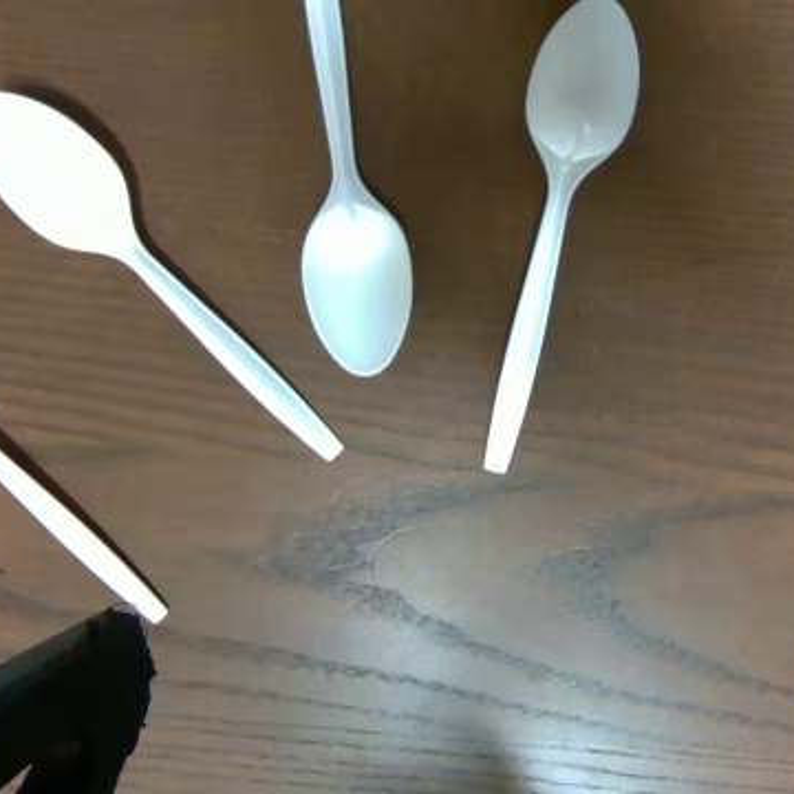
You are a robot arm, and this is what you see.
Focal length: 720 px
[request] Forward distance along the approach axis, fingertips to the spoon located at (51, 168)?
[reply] 18.3 centimetres
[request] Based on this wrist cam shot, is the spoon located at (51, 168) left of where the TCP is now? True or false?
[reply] true
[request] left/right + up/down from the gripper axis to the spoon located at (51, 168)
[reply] left by 14.6 centimetres / up by 3.5 centimetres
